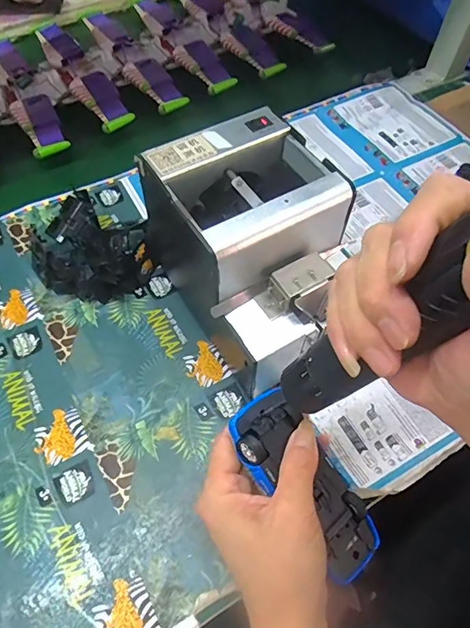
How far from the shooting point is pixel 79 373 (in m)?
0.399

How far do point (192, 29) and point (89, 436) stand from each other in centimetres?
61.5

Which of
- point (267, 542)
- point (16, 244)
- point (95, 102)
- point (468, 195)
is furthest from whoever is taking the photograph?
point (95, 102)

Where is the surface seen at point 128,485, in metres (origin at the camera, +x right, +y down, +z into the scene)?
(-0.086, 0.138, 0.350)

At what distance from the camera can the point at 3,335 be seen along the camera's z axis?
1.368ft

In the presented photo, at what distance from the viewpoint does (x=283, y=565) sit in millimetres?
245

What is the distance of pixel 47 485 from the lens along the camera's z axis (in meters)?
0.347

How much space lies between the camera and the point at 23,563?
1.050 feet

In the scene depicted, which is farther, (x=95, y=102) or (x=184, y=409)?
(x=95, y=102)

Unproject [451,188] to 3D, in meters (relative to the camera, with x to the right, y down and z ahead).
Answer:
(0.085, -0.049, 0.171)

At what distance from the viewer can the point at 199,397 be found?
38.8cm

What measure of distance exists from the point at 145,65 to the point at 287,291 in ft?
1.622

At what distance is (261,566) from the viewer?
0.248 metres

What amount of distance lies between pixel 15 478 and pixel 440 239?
0.353 meters

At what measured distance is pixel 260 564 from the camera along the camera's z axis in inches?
9.78

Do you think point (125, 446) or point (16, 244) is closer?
point (125, 446)

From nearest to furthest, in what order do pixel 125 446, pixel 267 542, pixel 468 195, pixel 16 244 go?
pixel 468 195 < pixel 267 542 < pixel 125 446 < pixel 16 244

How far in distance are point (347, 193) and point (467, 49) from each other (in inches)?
19.86

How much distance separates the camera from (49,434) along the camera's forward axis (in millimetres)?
369

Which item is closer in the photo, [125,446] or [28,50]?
[125,446]

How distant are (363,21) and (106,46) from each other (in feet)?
1.530

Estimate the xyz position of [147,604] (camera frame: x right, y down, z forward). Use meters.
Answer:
(-0.062, 0.206, 0.308)

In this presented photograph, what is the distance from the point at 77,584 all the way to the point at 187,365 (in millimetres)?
186
